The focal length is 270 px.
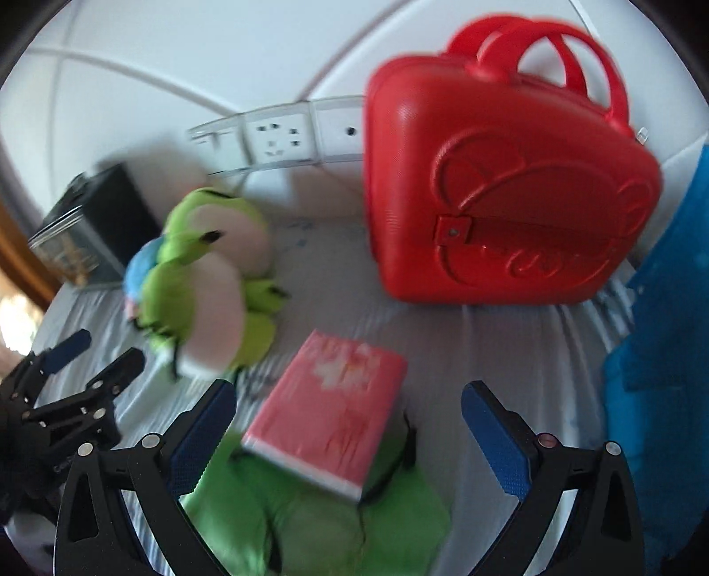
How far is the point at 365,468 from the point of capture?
5.48 inches

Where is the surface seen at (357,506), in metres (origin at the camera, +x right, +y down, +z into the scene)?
(0.006, 0.146, 0.157)

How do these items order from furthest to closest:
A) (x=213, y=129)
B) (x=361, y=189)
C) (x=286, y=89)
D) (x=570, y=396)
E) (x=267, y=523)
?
1. (x=361, y=189)
2. (x=213, y=129)
3. (x=286, y=89)
4. (x=570, y=396)
5. (x=267, y=523)

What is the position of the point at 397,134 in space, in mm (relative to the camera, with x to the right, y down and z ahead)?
(32, -109, 152)

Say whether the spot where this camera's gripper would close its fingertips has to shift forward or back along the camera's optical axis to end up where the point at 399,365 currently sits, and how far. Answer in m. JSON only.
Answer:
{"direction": "forward", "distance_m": 0.063}

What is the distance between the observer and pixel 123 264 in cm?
30.8

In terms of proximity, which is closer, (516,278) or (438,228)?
(438,228)

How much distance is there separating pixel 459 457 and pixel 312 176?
0.357 meters

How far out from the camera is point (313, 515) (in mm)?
147

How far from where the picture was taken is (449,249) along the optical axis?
0.675 ft

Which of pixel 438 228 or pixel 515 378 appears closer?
pixel 438 228

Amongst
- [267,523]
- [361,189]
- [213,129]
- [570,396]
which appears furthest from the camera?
[361,189]

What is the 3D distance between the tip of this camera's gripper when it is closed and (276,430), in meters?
0.065

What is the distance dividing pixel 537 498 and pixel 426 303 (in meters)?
0.245

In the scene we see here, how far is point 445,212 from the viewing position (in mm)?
177

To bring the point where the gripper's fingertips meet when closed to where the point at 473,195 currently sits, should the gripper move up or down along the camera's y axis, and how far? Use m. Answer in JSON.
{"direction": "up", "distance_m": 0.108}

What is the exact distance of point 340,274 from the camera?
0.312 metres

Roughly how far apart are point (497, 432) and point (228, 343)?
0.201 m

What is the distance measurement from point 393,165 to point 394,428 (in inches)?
7.96

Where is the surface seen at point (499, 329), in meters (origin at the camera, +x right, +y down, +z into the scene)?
(0.157, 0.028, 0.254)

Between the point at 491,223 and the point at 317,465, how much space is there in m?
0.198

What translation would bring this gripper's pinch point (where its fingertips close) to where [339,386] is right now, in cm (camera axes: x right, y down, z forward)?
(-0.7, 1.9, 4.7)

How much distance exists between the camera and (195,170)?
31.1 cm

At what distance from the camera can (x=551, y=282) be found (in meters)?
0.225

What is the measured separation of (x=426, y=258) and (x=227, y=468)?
22.0 cm

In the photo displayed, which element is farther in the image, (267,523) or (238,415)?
(238,415)

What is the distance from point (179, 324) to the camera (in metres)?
0.175
